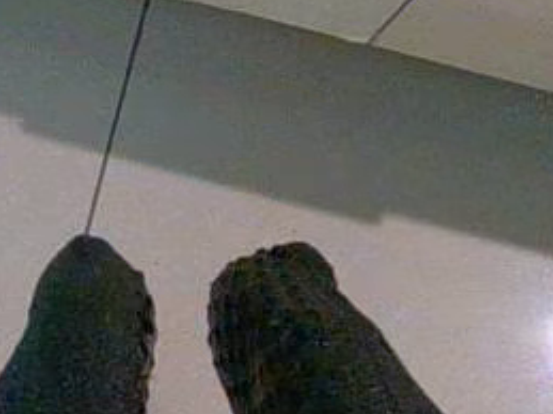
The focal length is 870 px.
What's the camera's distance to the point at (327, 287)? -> 9.1 centimetres
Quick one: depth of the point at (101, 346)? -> 7.2 centimetres
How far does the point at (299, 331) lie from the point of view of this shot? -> 7.9 centimetres
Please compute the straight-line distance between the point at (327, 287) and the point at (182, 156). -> 56.7 centimetres
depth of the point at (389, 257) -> 67.8 centimetres
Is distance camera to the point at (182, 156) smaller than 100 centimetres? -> Yes
